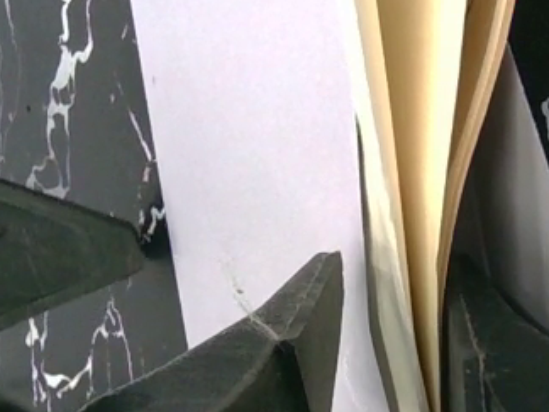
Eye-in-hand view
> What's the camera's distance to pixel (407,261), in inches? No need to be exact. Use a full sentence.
Seen from the camera, pixel (407,261) lies at a depth of 5 inches.
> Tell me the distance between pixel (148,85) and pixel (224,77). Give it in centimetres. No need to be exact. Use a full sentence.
A straight line from pixel (148,85) to pixel (224,77) would be 4 centimetres long.
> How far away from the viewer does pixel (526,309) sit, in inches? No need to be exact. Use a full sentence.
Pixel (526,309) is at a depth of 5 inches.
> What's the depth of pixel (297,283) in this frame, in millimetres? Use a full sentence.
In this image, the depth of pixel (297,283) is roughly 127 millimetres.
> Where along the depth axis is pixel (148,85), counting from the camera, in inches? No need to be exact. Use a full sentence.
Pixel (148,85) lies at roughly 9 inches from the camera.
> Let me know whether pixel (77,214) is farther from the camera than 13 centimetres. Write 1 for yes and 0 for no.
1
